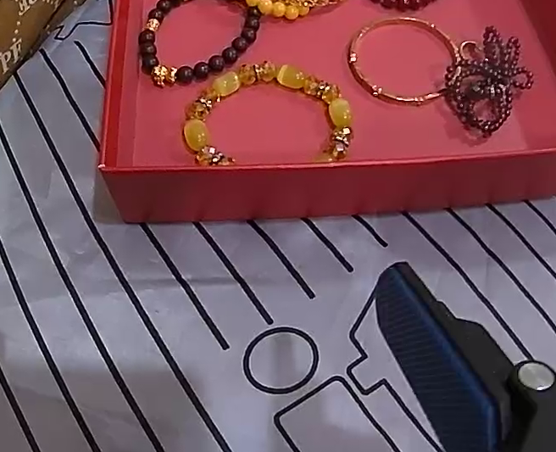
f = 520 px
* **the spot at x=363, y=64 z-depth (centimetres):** 24.6
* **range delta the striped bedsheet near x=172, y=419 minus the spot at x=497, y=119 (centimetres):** -7.2
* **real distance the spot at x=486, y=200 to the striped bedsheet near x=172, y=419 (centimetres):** 15.4
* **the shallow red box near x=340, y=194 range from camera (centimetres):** 19.2
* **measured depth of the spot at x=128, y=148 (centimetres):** 20.6
